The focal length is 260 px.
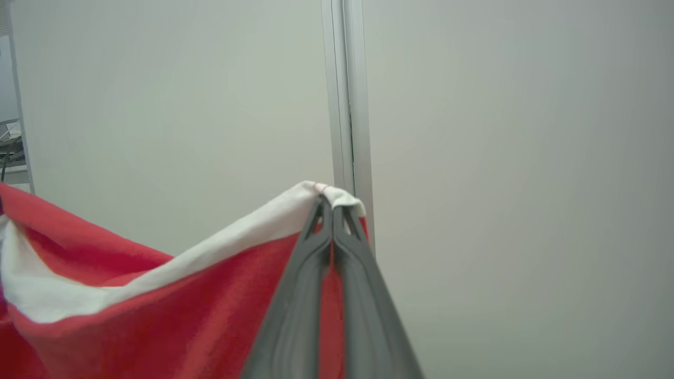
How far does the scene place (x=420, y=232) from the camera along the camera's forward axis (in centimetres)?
45.4

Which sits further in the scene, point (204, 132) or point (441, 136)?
point (204, 132)

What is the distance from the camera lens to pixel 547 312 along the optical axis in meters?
0.412

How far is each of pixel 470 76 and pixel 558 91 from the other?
0.127 m

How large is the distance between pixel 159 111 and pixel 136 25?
206 millimetres

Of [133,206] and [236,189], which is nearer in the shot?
[236,189]

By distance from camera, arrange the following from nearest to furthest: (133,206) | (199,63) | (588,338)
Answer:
(588,338)
(199,63)
(133,206)

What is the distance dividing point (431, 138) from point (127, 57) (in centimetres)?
70.3

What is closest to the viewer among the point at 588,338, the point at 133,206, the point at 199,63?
the point at 588,338

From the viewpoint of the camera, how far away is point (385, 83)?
0.441 metres

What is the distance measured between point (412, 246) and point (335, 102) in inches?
11.60

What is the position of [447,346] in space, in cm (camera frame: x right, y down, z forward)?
(20.6, 29.4, 46.4)

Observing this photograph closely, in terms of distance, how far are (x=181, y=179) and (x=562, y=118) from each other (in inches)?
28.50

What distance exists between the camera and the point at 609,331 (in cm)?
39.0

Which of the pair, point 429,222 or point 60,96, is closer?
point 429,222

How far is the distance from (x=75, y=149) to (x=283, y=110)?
0.630 meters

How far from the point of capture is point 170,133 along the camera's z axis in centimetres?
57.6

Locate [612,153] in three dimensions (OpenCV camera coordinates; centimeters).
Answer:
(41.2, -4.8, 36.4)

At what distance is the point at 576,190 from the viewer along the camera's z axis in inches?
15.07

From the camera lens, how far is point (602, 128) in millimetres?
363

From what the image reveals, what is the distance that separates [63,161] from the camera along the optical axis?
0.690 meters

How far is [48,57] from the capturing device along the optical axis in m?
0.663

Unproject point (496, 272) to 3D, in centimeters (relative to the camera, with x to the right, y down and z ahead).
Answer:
(27.1, 14.5, 42.7)
